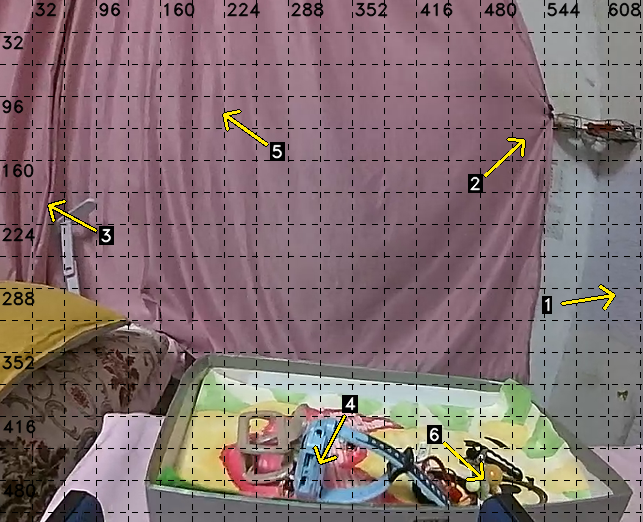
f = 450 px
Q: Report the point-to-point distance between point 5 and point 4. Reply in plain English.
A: Close to 1.25 m.
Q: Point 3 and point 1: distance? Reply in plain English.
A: I get 1.87 m.
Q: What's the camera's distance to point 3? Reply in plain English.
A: The depth is 1.27 m.
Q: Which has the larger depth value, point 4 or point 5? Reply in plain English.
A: The more distant is point 5.
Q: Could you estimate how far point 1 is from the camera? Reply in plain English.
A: Around 1.32 m.
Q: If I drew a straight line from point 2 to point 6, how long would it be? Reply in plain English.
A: They're about 1.37 m apart.
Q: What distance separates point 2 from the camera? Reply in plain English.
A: It's roughly 1.39 m from the lens.
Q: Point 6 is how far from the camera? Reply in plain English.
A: Somewhere near 0.29 m.
